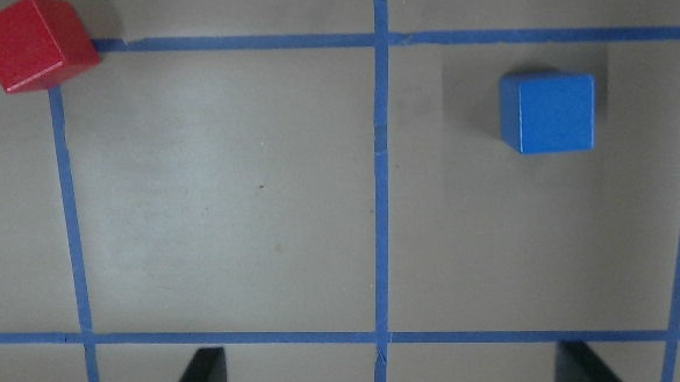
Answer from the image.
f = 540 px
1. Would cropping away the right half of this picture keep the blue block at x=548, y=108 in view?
No.
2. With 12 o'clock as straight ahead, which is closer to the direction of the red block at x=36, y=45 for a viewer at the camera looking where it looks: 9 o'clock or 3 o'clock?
9 o'clock.
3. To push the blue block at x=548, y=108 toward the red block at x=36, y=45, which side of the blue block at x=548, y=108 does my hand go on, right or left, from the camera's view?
Right.
